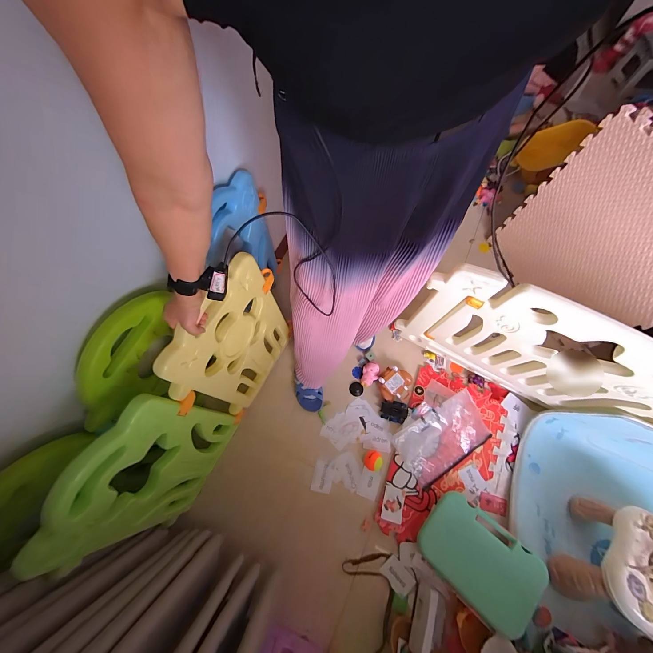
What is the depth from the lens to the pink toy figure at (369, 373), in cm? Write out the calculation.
Edges: (368, 362), (368, 386)
Real span across the view ≈ 9.8 cm
Span in pixels = 386 − 362 = 24 px
Focal length ≈ 280 px
Distance from the camera = focal length × real span ÷ span in pixels = 280 × 9.8 ÷ 24 = 114.3 cm
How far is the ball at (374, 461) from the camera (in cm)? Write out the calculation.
Edges: (373, 450), (373, 471)
Real span across the view ≈ 7.8 cm
Span in pixels = 471 − 450 = 21 px
Distance from the camera = focal length × real span ÷ span in pixels = 280 × 7.8 ÷ 21 = 104.0 cm
